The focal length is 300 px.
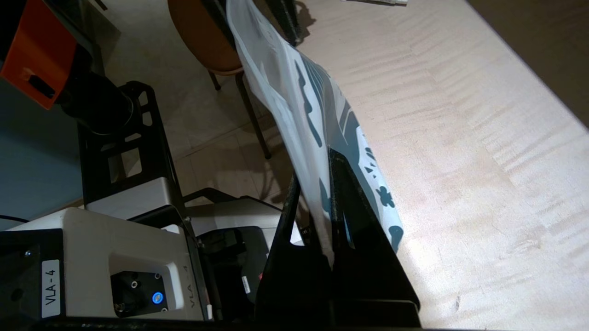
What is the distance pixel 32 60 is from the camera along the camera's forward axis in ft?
1.13

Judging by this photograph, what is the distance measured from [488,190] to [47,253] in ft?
1.15

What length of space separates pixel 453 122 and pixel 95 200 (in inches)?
21.28

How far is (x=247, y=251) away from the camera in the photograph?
78.5 cm

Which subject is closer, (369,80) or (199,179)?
(369,80)

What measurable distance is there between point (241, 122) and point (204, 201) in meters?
0.46

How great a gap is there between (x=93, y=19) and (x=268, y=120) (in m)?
1.28

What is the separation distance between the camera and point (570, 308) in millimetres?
209

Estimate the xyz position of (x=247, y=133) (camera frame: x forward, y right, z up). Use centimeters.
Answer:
(121.8, -21.1, 13.4)

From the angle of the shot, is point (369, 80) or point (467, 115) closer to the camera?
point (467, 115)

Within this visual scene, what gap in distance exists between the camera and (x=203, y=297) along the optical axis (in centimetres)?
45.2

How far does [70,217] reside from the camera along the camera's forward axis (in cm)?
24.7

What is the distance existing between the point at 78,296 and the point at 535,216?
364 millimetres

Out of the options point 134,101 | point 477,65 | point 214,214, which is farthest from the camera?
point 214,214

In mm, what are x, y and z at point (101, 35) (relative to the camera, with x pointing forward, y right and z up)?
(1593, -1084, 715)

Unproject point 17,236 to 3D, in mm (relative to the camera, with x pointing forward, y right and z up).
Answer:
(213, -207, -52)

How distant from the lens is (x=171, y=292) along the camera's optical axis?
15.84 inches

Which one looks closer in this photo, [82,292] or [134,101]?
[82,292]

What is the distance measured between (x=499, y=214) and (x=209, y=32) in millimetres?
783

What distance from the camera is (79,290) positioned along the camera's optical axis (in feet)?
0.75

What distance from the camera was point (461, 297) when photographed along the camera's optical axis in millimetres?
221

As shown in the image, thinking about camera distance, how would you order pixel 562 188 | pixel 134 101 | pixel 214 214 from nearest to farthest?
pixel 562 188 < pixel 134 101 < pixel 214 214

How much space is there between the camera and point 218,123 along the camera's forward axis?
1259 mm
